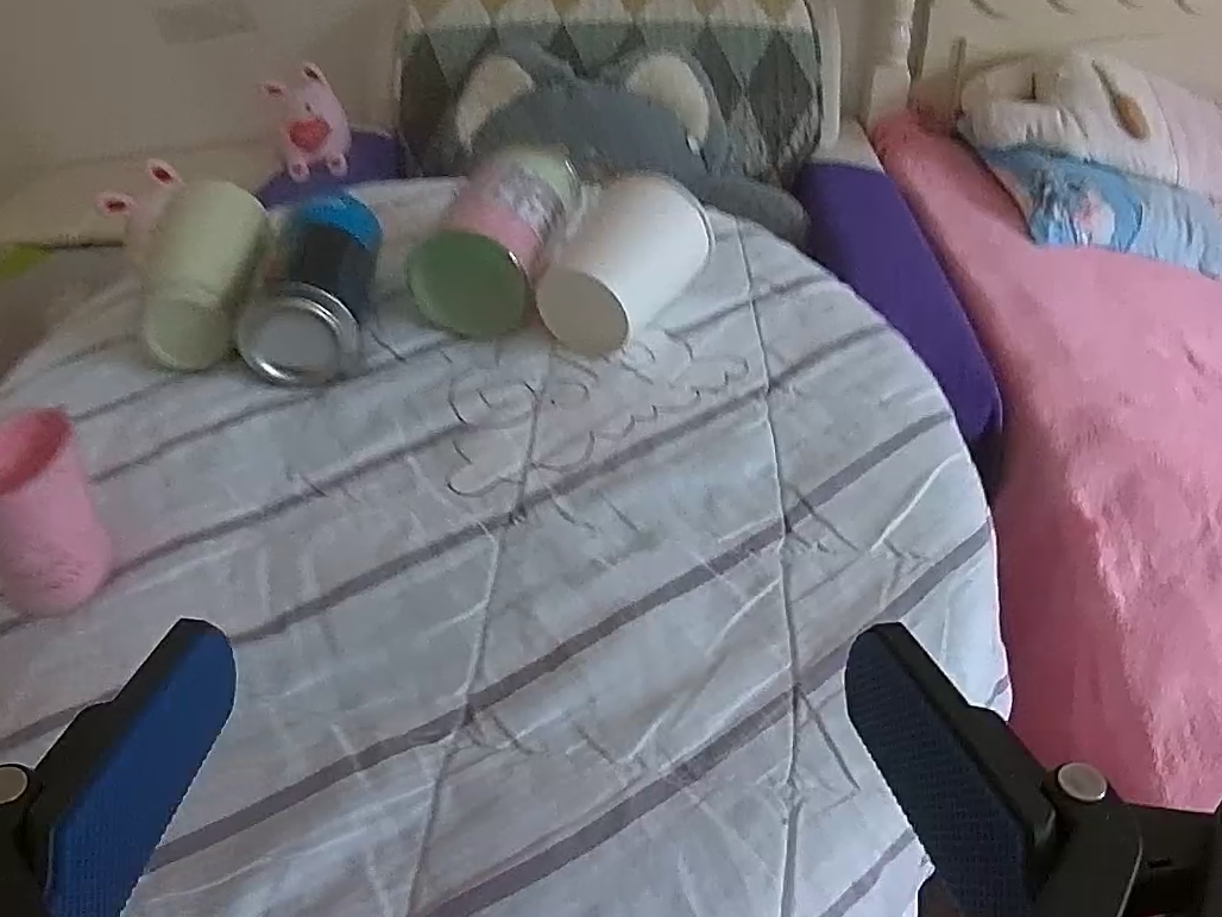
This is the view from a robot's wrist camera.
[request] Identify the direction, left or right, in which the pink cup at (x=37, y=548) must move to be horizontally centred in the picture.
A. right B. left
[reply] A
[request] Taking the white paper cup at (x=638, y=247) as reference, does the pink cup at (x=37, y=548) lie to the right or left of it in the picture?
A. left B. right
[reply] A
[request] Is the pink cup at (x=37, y=548) down or up from the white paper cup at (x=638, y=247), going by the image?
A. up B. down
[reply] B
[request] From this view, does the white paper cup at (x=638, y=247) appear narrower than 3 centimetres?
A. No B. Yes
[reply] A
[request] The pink cup at (x=37, y=548) doesn't move, so does the white paper cup at (x=638, y=247) have to travel farther from the camera or closer to the camera to get to it?
A. farther B. closer
[reply] B
